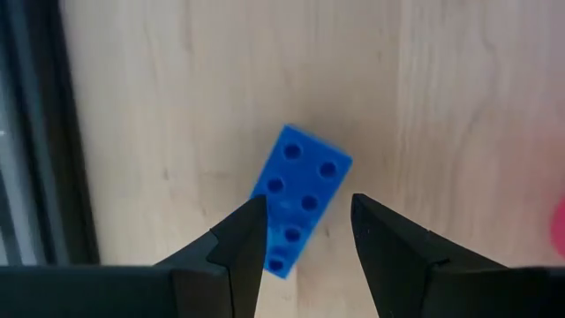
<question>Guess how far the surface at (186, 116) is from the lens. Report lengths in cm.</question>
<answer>Approx. 13.5 centimetres.</answer>
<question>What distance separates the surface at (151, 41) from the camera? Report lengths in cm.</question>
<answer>Approx. 13.0 centimetres.</answer>
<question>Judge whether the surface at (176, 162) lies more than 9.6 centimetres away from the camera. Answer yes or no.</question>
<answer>Yes.</answer>
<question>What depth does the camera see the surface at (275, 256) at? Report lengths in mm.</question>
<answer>Approx. 122 millimetres.</answer>
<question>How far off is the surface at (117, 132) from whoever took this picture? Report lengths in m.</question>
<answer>Approx. 0.140 metres.</answer>
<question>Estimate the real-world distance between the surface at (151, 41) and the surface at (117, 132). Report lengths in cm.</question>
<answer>Approx. 4.7 centimetres.</answer>
